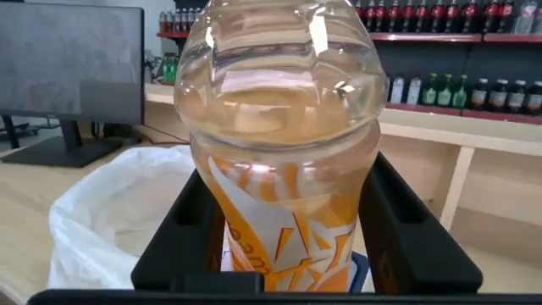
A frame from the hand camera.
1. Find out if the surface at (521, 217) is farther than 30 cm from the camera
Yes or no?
Yes.
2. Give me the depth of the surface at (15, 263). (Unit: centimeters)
38.9 cm.
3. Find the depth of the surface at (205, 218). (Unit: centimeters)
8.6 cm.
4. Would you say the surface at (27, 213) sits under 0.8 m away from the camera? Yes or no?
Yes.
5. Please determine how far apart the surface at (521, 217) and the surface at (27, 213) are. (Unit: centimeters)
90.4 cm.
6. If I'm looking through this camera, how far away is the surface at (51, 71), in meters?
0.706 m.
